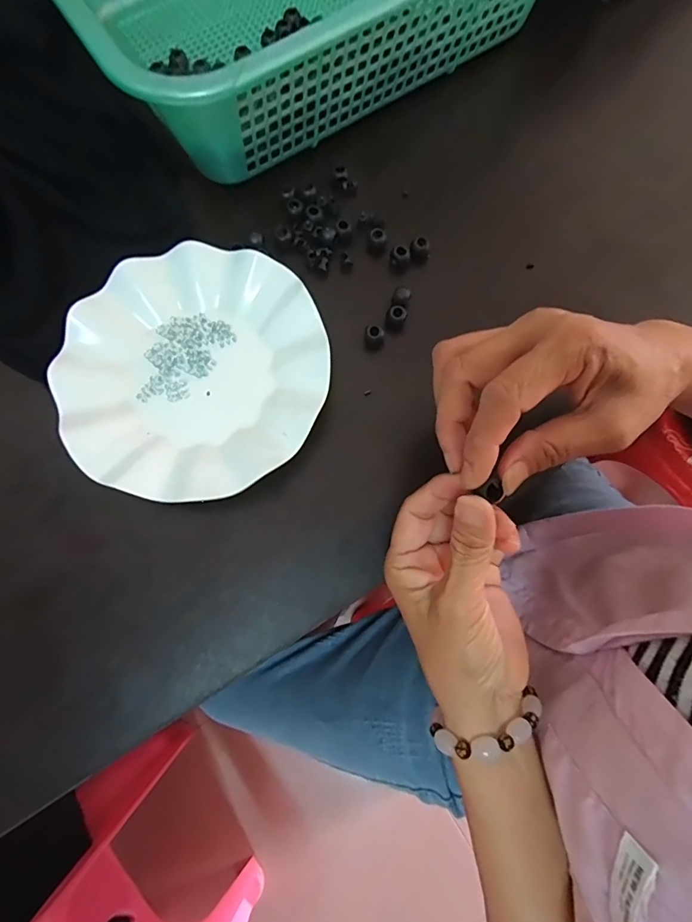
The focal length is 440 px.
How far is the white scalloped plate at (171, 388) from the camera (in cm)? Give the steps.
Edge pixels: (46, 372), (329, 372)
Actual size ~ 20.4 cm
Size in pixels = 329 - 46 = 283 px
Depth = focal length * actual size / size in pixels = 440 * 20.4 / 283 = 31.7 cm
